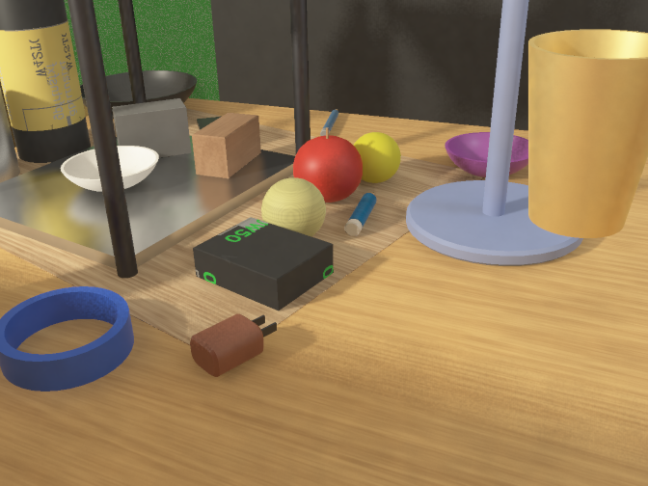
### Range to the bowl at (128, 161)? [meters] Digits only.
0.739

### From the camera, how far is the surface at (306, 267)? [meters] Digits only.
0.526

### Is the camera more than 0.6 m away from the plug at (229, 343)? (Y/N)
N.

### Which is the more faraway one, the surface at (243, 224) or the surface at (347, 21)?
surface at (347, 21)

### Depth of the surface at (272, 48) from the viewer? [meters] Digits only.
1.230

### In this picture, how far from the camera is the surface at (376, 246)? [meters] Digits only.
0.602

### what is distance between the surface at (17, 275) and the bowl at (128, 161)
[meters] Digits only.
0.212

